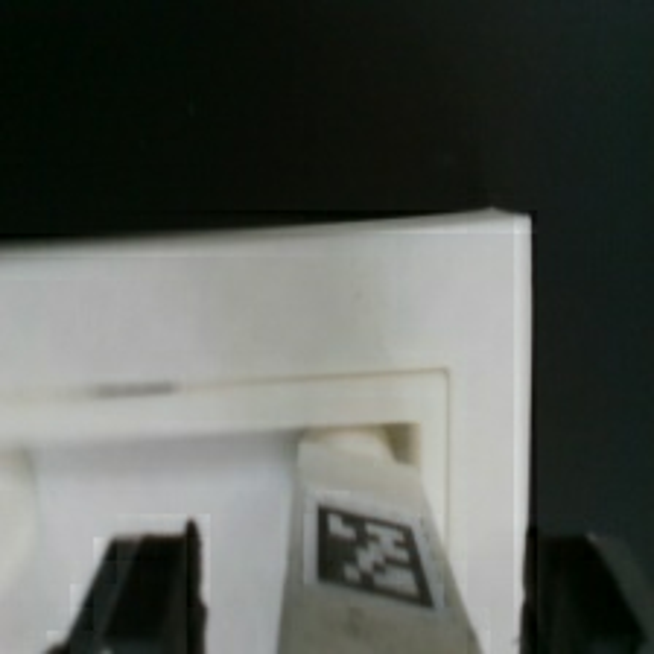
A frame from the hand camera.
Prompt: Which one is closer up, the tray located at (x=264, y=322) or the spot at (x=585, y=106)? Tell me briefly.
Response: Should be the tray located at (x=264, y=322).

Prompt: Which object, the spot at (x=392, y=582) or the spot at (x=599, y=357), has more distance to the camera? Answer in a sentence.
Response: My answer is the spot at (x=599, y=357).

Prompt: Can you tell if the spot at (x=626, y=439) is more than 10 inches away from the camera? Return a boolean.
Response: false

Prompt: Say how far the tray located at (x=264, y=322) is from the spot at (x=372, y=410). Answer in a sentence.
Response: The distance is about 1.2 inches.

